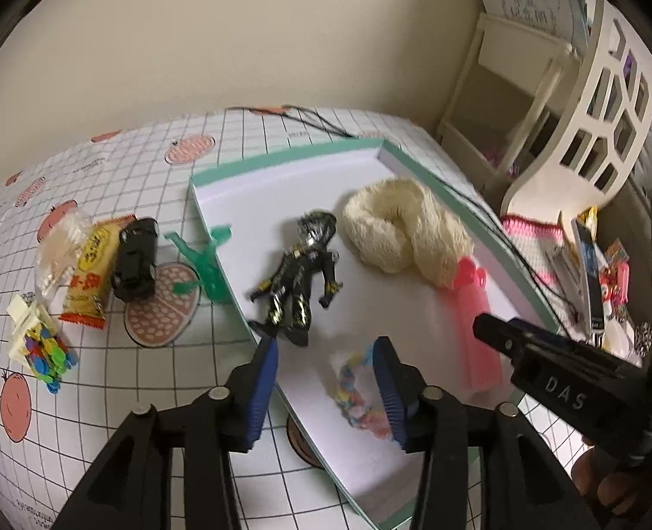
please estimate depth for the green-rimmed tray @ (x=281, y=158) 0.251 metres.
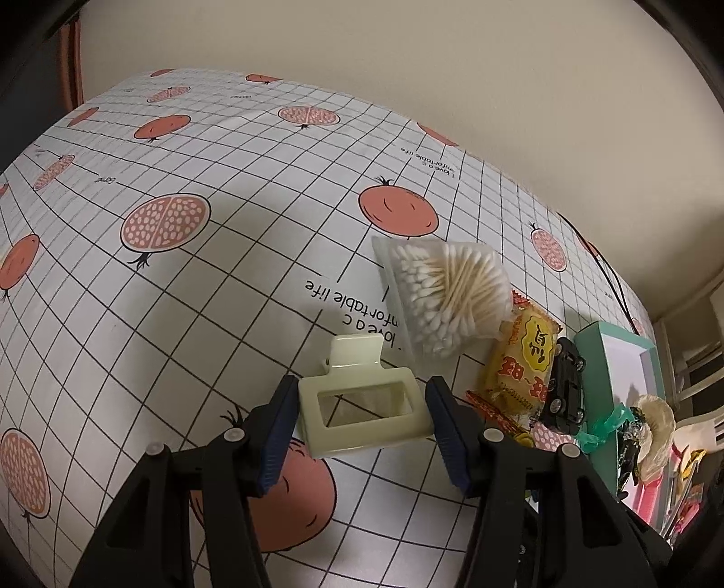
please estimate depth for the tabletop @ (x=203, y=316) 0.134 metres.
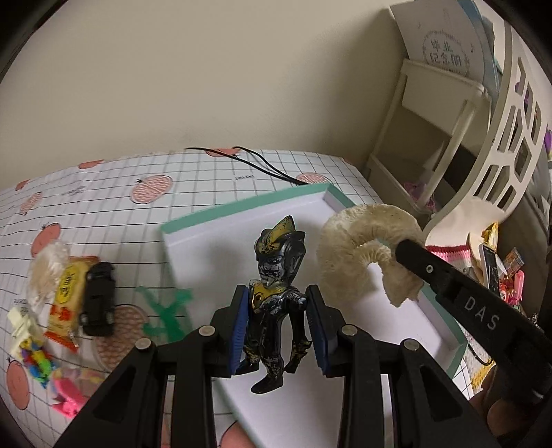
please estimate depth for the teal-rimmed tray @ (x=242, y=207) 0.241 metres.
